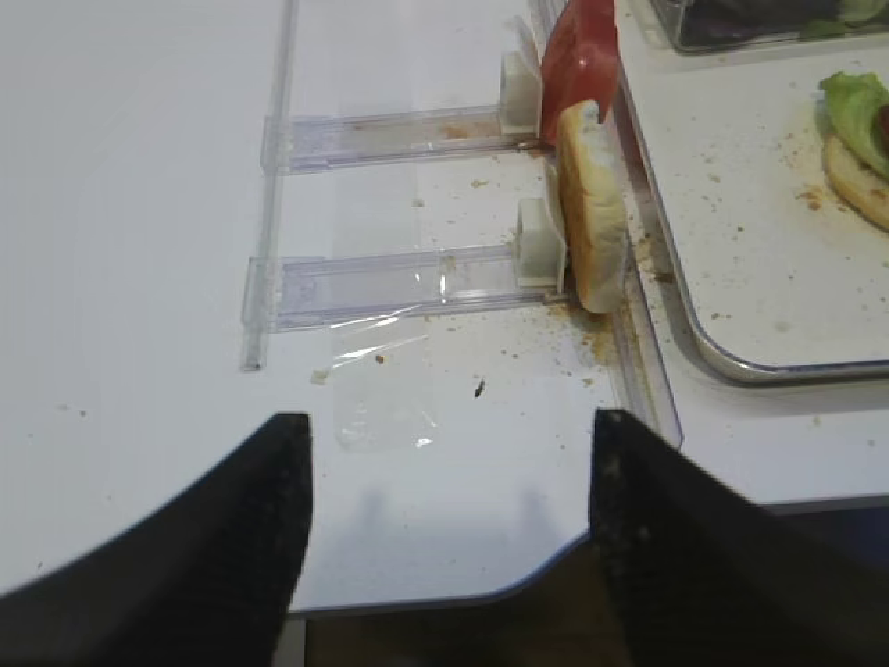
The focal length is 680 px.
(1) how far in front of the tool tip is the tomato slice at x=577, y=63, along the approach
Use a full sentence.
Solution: Depth-wise, along the approach, the tomato slice at x=577, y=63 lies in front of the fingers by 24.2 cm.
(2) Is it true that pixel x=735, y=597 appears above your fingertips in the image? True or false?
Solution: False.
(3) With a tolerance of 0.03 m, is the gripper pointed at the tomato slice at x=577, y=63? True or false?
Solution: false
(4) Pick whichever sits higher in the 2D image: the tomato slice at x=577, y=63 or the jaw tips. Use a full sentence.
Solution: The tomato slice at x=577, y=63 is higher in the 2D image.
